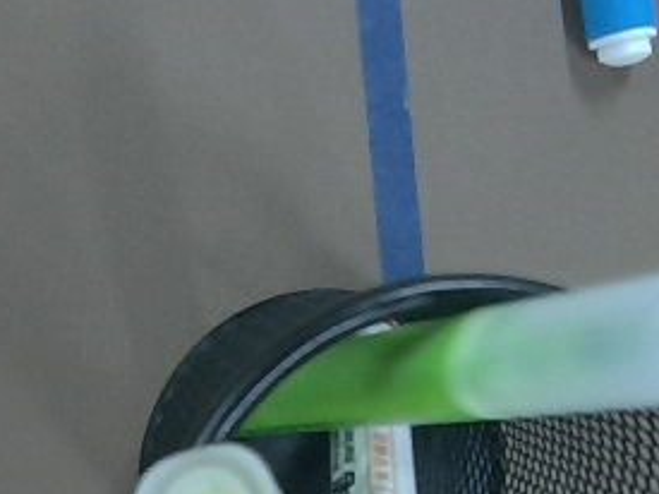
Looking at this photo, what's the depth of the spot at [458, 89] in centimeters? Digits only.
25.2
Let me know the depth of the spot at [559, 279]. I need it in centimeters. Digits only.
25.7
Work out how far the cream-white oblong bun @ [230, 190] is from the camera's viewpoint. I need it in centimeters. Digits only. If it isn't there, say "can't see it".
can't see it
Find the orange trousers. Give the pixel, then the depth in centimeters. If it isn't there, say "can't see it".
can't see it
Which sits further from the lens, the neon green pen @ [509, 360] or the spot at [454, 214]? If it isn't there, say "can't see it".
spot at [454, 214]
